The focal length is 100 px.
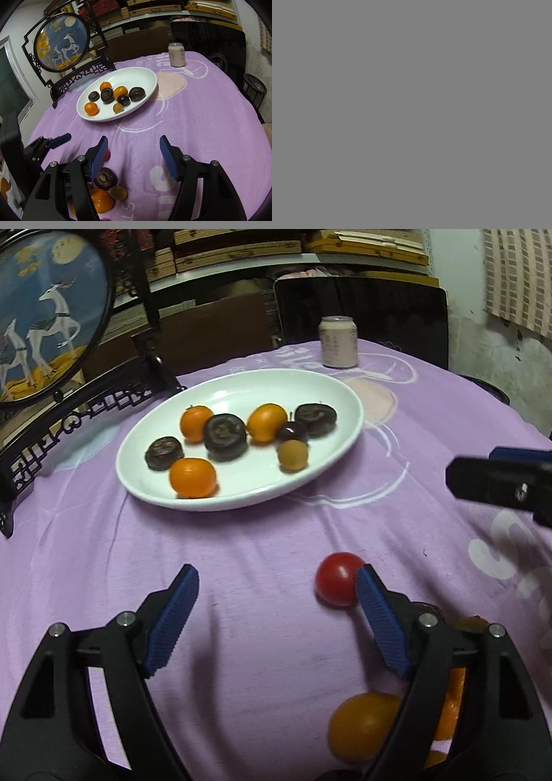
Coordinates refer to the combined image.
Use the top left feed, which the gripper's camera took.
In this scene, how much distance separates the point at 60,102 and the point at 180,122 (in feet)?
1.846

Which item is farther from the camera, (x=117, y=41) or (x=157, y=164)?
(x=117, y=41)

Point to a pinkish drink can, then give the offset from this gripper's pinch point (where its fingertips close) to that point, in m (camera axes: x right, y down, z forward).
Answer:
(177, 54), offset (0.154, -0.243, 0.191)

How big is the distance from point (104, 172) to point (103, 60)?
0.480 metres

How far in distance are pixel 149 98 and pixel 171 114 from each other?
81mm

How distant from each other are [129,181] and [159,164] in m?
0.054

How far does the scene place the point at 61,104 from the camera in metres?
0.440

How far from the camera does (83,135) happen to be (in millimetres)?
242

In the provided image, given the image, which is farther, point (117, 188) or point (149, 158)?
point (149, 158)

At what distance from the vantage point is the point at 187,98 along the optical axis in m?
0.228

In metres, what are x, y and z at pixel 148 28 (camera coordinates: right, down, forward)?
(0.148, -0.873, 0.844)

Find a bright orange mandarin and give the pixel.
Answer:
[101, 200]

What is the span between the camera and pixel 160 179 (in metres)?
0.132

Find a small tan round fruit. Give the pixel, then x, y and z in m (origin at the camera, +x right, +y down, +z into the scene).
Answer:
[118, 193], at (-0.023, 0.119, 0.116)

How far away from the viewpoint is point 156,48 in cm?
92.2

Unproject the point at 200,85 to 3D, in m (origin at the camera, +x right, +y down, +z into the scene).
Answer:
(0.182, -0.071, 0.243)

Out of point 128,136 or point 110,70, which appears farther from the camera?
point 110,70

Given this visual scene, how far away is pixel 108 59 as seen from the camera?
1.444 ft

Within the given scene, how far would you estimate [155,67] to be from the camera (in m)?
0.398

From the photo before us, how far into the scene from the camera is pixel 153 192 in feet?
0.393
